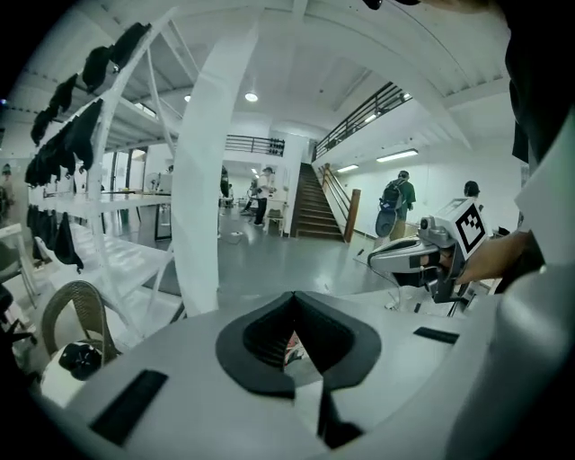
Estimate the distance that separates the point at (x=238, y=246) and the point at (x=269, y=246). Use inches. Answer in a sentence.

In the real scene, the point at (x=238, y=246) and the point at (x=269, y=246) are separated by 21.0 inches, point to point.

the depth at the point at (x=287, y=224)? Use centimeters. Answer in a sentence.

The z-distance from the camera to the point at (x=287, y=224) is 309.1 centimeters.

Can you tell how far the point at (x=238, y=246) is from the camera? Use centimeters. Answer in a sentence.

From where the picture was taken, the point at (x=238, y=246) is about 206.1 centimeters away.

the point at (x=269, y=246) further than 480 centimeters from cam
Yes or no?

No

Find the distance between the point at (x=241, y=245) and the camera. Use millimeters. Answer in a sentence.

The point at (x=241, y=245) has a depth from the camera of 2122 millimeters.

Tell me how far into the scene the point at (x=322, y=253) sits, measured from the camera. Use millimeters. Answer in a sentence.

In camera coordinates, the point at (x=322, y=253) has a depth of 2404 millimeters.

